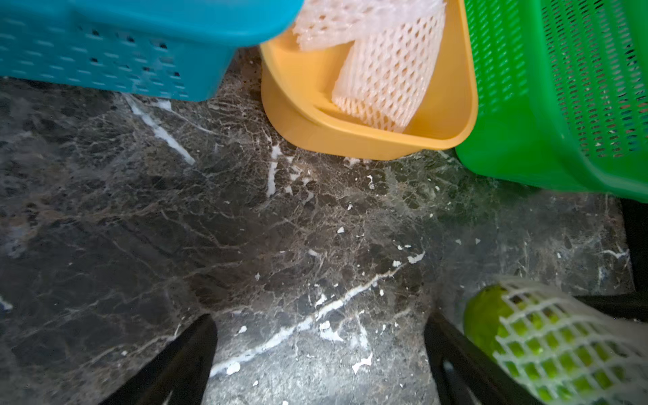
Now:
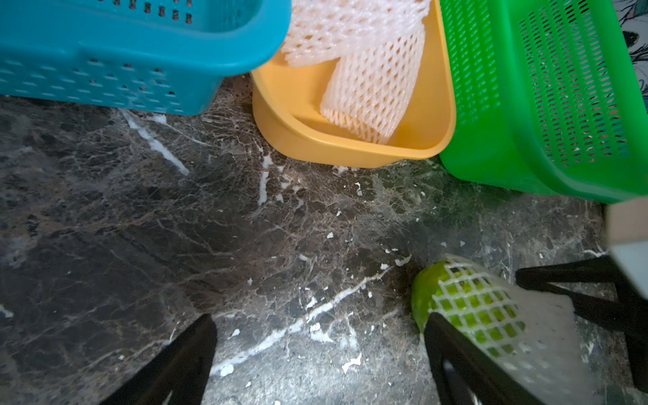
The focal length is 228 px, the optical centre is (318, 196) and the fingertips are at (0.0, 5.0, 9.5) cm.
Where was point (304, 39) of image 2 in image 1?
[318, 18]
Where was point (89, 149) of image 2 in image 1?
[91, 135]
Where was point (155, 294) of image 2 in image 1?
[159, 288]
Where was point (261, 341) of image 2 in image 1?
[269, 339]
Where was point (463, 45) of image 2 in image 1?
[484, 30]
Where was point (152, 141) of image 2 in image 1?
[156, 128]
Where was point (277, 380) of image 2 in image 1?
[285, 379]
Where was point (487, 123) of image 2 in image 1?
[510, 113]
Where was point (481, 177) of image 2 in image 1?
[499, 172]
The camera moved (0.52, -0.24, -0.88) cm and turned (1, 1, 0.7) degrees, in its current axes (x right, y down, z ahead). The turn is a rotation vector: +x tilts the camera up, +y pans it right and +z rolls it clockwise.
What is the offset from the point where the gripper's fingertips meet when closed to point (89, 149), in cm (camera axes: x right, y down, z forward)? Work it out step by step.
In image 1: (91, 135)
Lens distortion: small
With the camera's turn undone = (91, 135) rotated by (-1, -1, -0.7) degrees = (83, 141)
Parallax in y = 141 - 149 = -8 px, too small to triangulate
Depth ≈ 14.2 cm
Right of the camera = (x - centre x) * depth / focal length = (89 - 318) * 14.2 / 228 = -14.3 cm
Down from the camera = (y - centre y) * depth / focal length = (149 - 196) * 14.2 / 228 = -2.9 cm
From the fingertips = (right, down, depth) - fingertips = (-14.3, -2.9, 14.2) - (0.0, 5.0, 9.5) = (-14.3, -7.9, 4.7) cm
Between the fingers? no
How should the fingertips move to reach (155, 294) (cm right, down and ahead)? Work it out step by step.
In image 1: (159, 288)
Lens distortion: small
With the camera's turn undone = (159, 288) rotated by (-1, -1, -0.7) degrees = (153, 296)
Parallax in x = 153 - 155 = -2 px, too small to triangulate
Depth ≈ 14.1 cm
Right of the camera ≈ -10.1 cm
Down from the camera ≈ 5.7 cm
From the fingertips = (right, down, depth) - fingertips = (-10.1, 5.7, 14.1) - (0.0, 5.0, 9.5) = (-10.1, 0.7, 4.6) cm
Between the fingers? no
